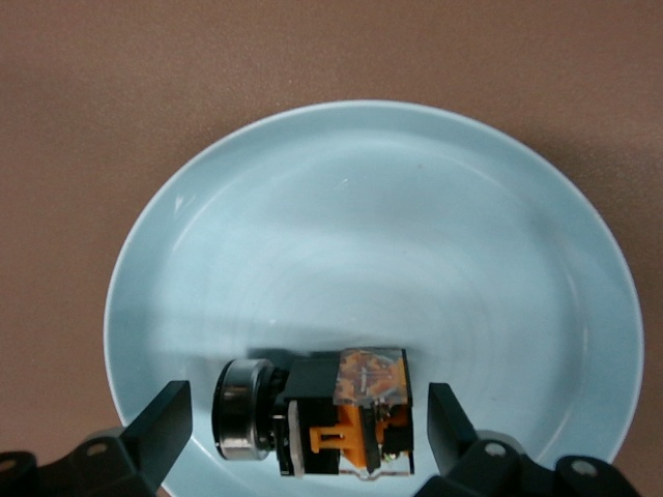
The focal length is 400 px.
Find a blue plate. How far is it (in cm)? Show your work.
Position in the image: (339, 225)
Endpoints: (108, 299), (636, 299)
Size in pixels = 636 - 108 = 528 px
Actual size ~ 17.5 cm
Depth = focal length * actual size / size in pixels = 400 * 17.5 / 528 = 13.3 cm
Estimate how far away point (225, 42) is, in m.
0.134
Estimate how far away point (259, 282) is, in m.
0.151
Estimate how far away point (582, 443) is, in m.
0.145
